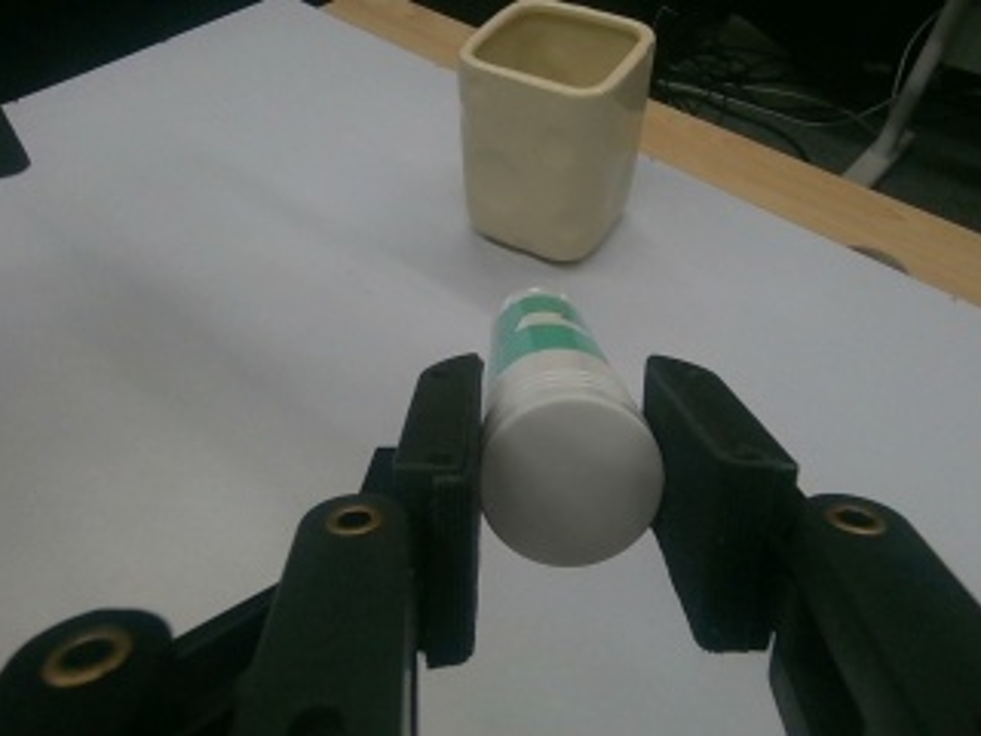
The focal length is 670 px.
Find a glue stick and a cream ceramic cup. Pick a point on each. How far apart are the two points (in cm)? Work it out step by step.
Glue stick: pixel (568, 452), depth ≈ 8.7 cm
Cream ceramic cup: pixel (556, 59), depth ≈ 36.4 cm
Gap in the image plane ≈ 18.1 cm
Depth gap = 36.4 − 8.7 = 27.7 cm
Straight-line distance = √(gap in the image plane² + depth gap²) = √(18.1² + 27.7²) = 33.1 cm
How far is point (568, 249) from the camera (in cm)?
36.6
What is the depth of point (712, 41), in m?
2.003
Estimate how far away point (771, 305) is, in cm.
36.3
